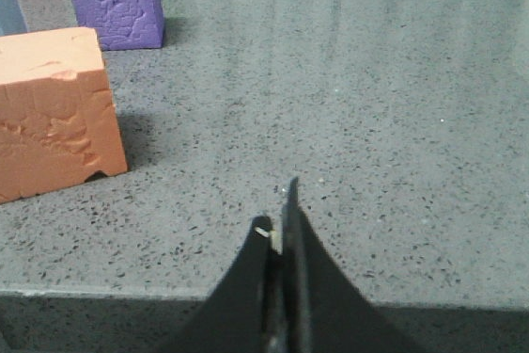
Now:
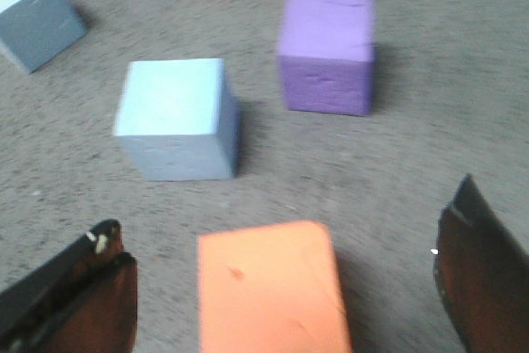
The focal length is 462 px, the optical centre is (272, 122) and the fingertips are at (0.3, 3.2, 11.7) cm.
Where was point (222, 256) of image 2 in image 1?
out of view
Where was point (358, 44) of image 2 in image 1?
out of view
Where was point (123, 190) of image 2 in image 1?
out of view
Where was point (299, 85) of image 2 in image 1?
[93, 13]
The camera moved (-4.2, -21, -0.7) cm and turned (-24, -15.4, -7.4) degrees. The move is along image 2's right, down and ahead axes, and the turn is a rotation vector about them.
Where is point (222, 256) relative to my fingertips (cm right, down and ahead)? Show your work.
Match in image 1: out of view, so can't triangulate
Estimated depth: about 22.3 cm
Right of the camera = (x - centre x) * depth / focal length = (222 - 272) * 22.3 / 462 = -2.4 cm
Down from the camera = (y - centre y) * depth / focal length = (256 - 122) * 22.3 / 462 = 6.5 cm
From the fingertips = (right, down, depth) - fingertips = (-2.4, 6.5, 22.3) - (0.3, 3.2, 11.7) = (-2.7, 3.3, 10.6) cm
Would closing now pinch that exact spot? no
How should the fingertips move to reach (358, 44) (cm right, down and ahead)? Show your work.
Match in image 1: out of view, so can't triangulate
Estimated depth: about 29.2 cm
Right of the camera = (x - centre x) * depth / focal length = (358 - 272) * 29.2 / 462 = 5.4 cm
Down from the camera = (y - centre y) * depth / focal length = (44 - 122) * 29.2 / 462 = -4.9 cm
From the fingertips = (right, down, depth) - fingertips = (5.4, -4.9, 29.2) - (0.3, 3.2, 11.7) = (5.1, -8.1, 17.5) cm
Would closing now pinch that exact spot? no
